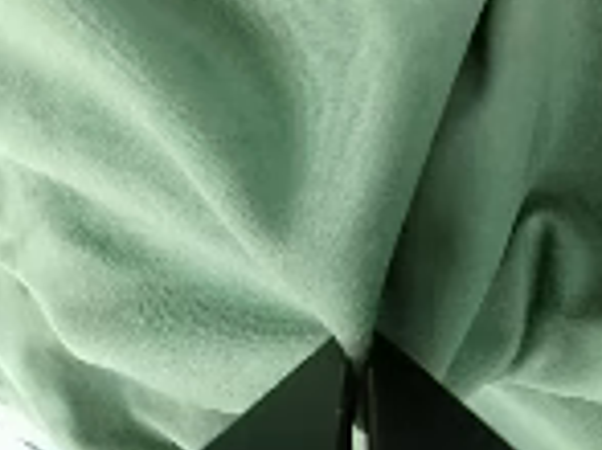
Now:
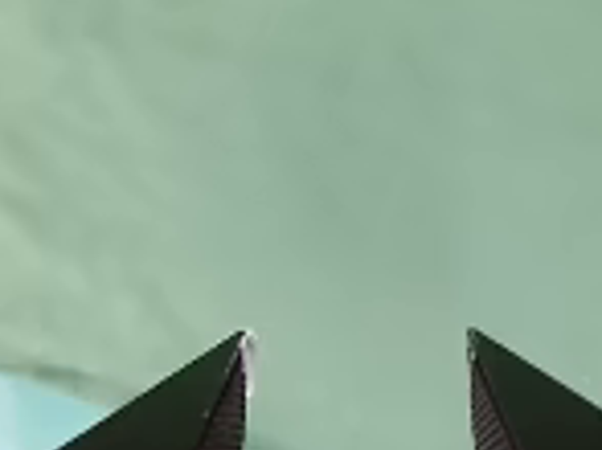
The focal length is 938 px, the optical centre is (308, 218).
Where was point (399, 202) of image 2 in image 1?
out of view
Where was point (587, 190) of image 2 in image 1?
out of view
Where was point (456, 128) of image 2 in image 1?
out of view
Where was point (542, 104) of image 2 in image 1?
out of view
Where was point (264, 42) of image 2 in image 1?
out of view
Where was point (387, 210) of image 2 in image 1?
out of view
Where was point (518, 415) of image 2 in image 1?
on the gripper
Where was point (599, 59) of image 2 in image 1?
out of view
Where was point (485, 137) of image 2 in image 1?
out of view
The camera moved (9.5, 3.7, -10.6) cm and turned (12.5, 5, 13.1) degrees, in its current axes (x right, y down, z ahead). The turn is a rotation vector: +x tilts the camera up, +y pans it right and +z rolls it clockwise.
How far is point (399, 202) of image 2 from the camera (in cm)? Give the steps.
In image 1: out of view, so can't triangulate
Depth ≈ 30.3 cm
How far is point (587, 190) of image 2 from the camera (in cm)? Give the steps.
In image 1: out of view, so can't triangulate
Depth ≈ 27.8 cm
